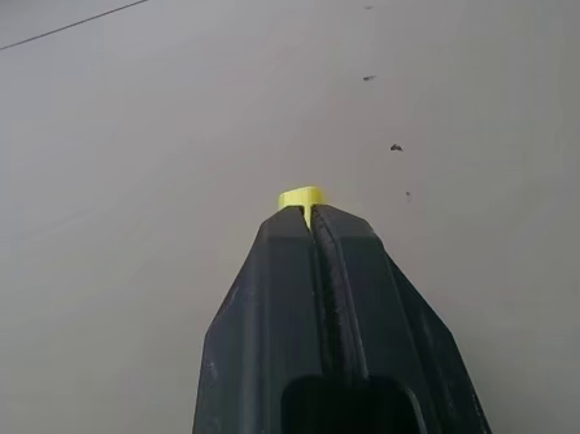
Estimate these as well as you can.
Operator: what depth is pixel (393, 197) at
Measure in millimeters. Roughly is fine.
Robot: 133 millimetres
Operator: What's the as-the-crow-flies distance from pixel (393, 197) to pixel (126, 7) in millimeters? Roughly is fine.
Robot: 156 millimetres
Operator: Relative to the camera, is pixel (380, 334) farther off than pixel (361, 93)?
Robot: no
Operator: Estimate depth: pixel (404, 222). Measure in millimeters. Roughly is fine.
Robot: 128 millimetres
